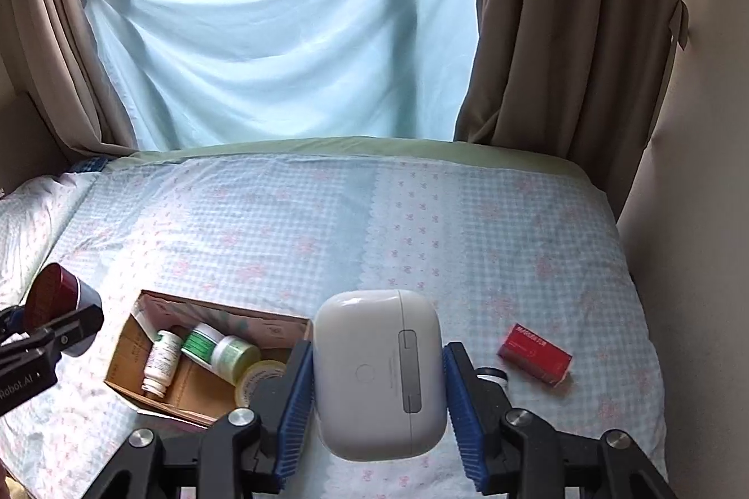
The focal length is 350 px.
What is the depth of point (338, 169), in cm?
75.0
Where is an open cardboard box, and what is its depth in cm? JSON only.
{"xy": [131, 358], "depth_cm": 44.1}
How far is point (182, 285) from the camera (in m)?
0.595
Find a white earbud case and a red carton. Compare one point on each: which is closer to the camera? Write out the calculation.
White earbud case: at (380, 375), depth ≈ 10.0 cm
Red carton: at (534, 355), depth ≈ 43.2 cm
Compare the depths: 10.0 < 43.2
Closer: white earbud case
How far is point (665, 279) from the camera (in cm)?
57.2
